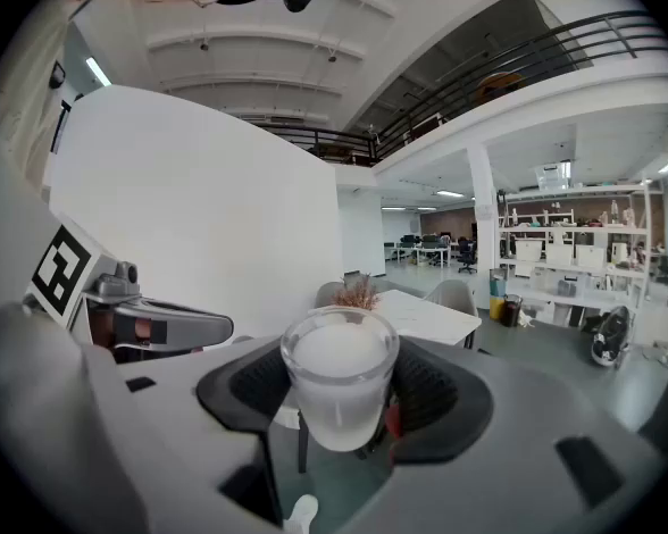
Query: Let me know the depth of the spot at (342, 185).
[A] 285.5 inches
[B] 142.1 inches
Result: B
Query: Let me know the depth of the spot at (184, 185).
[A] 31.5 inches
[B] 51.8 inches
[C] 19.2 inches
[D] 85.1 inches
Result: A
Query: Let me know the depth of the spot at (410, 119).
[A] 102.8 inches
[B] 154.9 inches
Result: A
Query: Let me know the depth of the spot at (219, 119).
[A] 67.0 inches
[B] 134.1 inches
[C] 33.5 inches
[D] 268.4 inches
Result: C
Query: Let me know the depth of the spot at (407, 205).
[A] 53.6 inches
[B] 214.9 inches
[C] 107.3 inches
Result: B
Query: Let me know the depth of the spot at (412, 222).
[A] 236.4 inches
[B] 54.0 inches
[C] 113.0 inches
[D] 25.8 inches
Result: A
